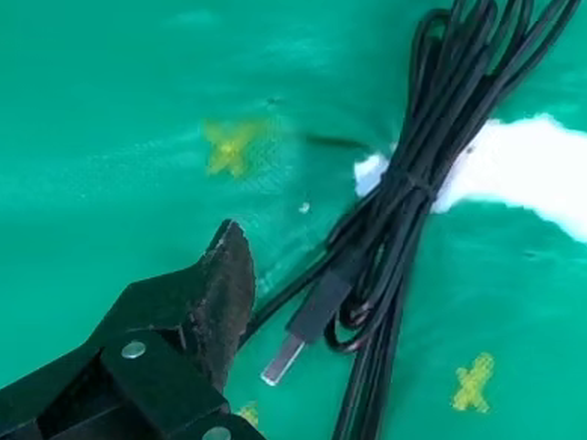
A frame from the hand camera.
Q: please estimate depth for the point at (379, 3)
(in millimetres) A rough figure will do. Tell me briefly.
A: Estimated at 175mm.
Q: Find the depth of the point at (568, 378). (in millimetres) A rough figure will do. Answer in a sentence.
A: The depth is 169mm.
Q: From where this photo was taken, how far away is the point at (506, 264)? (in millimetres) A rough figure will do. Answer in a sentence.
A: It's 172mm away.
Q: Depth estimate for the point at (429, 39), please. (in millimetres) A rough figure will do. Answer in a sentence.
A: The point at (429, 39) sits about 171mm away.
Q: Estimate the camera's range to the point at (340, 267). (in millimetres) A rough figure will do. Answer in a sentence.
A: The depth is 166mm.
